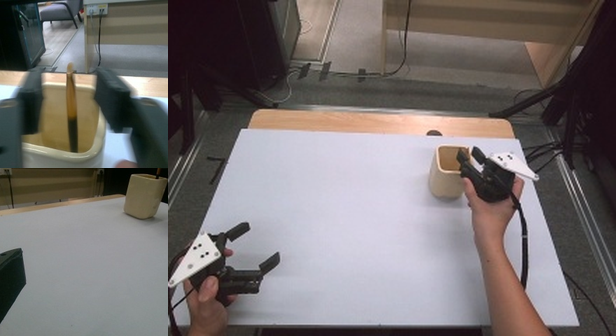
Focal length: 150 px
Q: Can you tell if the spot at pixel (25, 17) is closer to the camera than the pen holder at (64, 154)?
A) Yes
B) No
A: B) No
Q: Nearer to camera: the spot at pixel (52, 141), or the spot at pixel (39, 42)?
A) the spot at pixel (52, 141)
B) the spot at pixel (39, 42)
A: A) the spot at pixel (52, 141)
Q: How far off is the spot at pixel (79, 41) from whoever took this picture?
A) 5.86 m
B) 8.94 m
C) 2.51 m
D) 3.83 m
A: C) 2.51 m
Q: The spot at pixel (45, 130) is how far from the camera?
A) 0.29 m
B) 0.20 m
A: B) 0.20 m
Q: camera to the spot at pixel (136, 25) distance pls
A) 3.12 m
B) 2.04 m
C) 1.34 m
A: C) 1.34 m
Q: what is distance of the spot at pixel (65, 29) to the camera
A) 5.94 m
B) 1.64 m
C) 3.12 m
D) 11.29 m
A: C) 3.12 m
